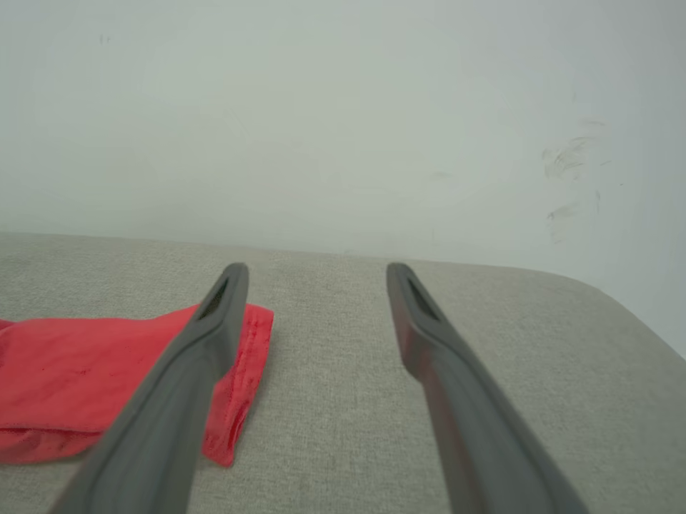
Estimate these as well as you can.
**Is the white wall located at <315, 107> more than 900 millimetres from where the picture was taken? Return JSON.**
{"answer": false}

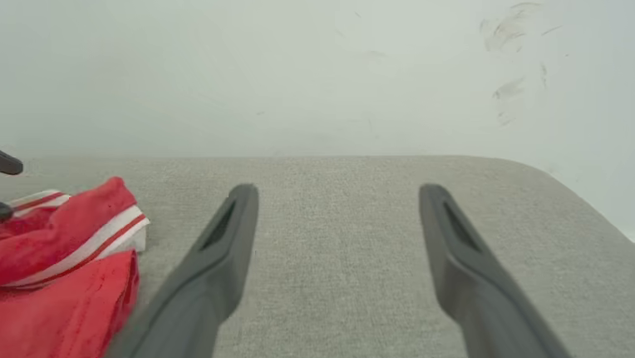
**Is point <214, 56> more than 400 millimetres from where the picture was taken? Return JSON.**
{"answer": true}

